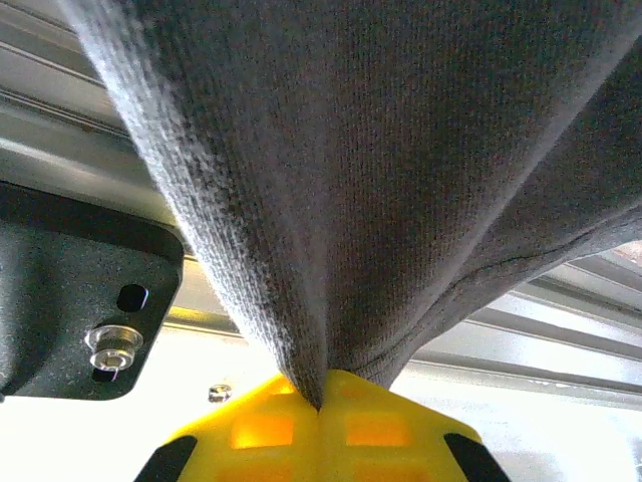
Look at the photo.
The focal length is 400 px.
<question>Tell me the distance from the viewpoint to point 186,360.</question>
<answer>13.2 centimeters</answer>
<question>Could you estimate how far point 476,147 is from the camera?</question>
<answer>9.3 centimeters</answer>
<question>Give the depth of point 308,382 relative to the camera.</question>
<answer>8.2 centimeters</answer>
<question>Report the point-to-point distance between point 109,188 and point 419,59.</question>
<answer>7.5 centimeters</answer>
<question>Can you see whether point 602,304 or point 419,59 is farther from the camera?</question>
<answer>point 602,304</answer>
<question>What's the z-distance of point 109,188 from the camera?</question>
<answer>8.9 centimeters</answer>
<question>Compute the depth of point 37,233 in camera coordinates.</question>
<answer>8.3 centimeters</answer>
